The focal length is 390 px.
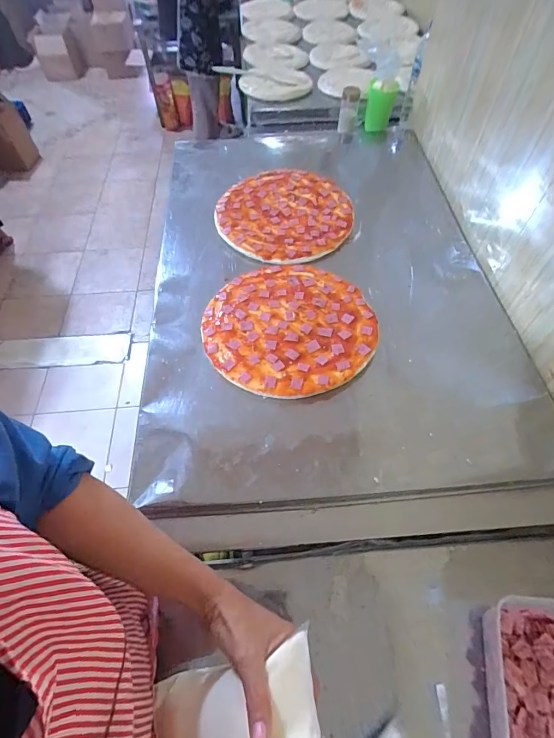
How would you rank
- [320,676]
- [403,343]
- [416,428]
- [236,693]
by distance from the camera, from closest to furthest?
[236,693] < [320,676] < [416,428] < [403,343]

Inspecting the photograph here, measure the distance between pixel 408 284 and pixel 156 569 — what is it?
592 mm

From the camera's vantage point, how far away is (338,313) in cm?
65.8

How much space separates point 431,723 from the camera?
1.371 feet

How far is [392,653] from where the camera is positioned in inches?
18.07

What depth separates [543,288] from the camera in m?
0.58

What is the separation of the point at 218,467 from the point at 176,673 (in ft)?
0.75

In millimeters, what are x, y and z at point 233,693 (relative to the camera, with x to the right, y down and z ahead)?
(-38, 284, 338)

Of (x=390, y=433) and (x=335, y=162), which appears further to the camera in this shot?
(x=335, y=162)

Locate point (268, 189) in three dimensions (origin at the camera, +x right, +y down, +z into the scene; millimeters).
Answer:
(-19, -395, 849)

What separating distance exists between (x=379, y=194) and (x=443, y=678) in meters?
1.03

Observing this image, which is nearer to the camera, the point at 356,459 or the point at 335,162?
the point at 356,459

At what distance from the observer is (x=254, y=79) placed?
1.21 metres

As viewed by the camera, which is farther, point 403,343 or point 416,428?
point 403,343

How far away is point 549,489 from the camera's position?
1.761 feet

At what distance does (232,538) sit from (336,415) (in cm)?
21.7

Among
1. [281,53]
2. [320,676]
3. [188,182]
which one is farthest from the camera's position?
[281,53]

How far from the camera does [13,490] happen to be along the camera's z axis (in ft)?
0.91

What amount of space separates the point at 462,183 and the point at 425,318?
0.32m

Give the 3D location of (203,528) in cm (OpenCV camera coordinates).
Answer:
(-9.6, 20.9, 50.4)

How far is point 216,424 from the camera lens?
55.6 centimetres

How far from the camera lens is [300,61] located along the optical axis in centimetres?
124.1

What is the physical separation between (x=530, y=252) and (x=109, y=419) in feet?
4.62
